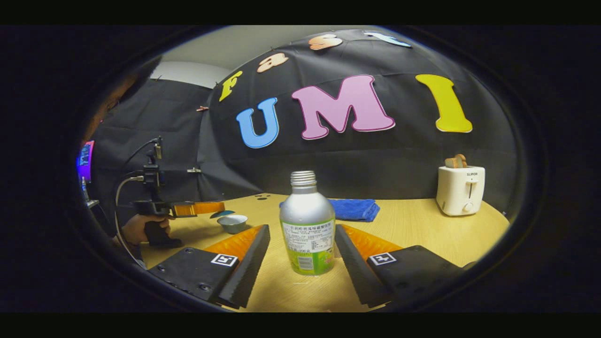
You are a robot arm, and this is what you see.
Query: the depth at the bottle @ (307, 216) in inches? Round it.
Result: 6 inches
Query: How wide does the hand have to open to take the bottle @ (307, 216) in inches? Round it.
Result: 2 inches
